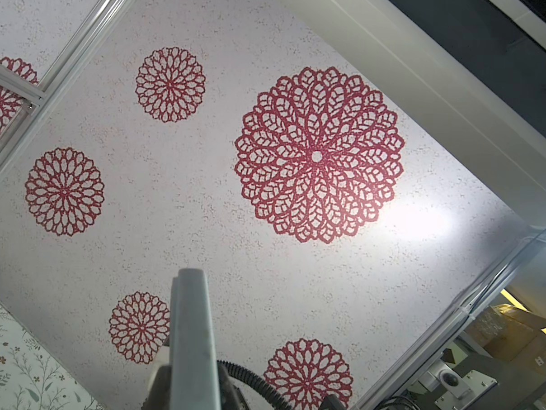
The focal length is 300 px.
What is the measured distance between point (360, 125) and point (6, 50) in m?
0.769

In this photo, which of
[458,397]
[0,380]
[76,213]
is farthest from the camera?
[458,397]

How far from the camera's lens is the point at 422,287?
2.691 feet

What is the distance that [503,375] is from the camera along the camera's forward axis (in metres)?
0.761

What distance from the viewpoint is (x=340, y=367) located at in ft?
2.606

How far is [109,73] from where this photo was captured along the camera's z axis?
0.666 m

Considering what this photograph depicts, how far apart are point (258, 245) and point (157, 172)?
296 mm

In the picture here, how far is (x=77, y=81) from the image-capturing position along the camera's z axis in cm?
65.2

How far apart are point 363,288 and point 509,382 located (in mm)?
282

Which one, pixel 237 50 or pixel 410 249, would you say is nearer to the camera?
pixel 237 50

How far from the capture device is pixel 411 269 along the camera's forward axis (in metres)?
0.814

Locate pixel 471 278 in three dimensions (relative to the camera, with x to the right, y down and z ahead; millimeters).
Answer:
(428, 157, 838)

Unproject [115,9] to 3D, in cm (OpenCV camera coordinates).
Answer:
(-36.7, -43.3, 64.9)

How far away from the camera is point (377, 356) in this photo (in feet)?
2.652

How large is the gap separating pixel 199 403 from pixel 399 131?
2.661 feet

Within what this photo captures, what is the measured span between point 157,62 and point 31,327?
70.6 centimetres

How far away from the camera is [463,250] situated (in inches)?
32.80

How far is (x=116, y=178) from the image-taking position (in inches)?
26.73

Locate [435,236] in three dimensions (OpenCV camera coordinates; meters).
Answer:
(0.350, 0.068, 0.821)

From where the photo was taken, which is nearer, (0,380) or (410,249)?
(0,380)

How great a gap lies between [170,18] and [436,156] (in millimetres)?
684

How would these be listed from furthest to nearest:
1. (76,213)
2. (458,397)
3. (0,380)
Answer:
1. (458,397)
2. (76,213)
3. (0,380)

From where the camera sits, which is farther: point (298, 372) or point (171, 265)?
point (298, 372)
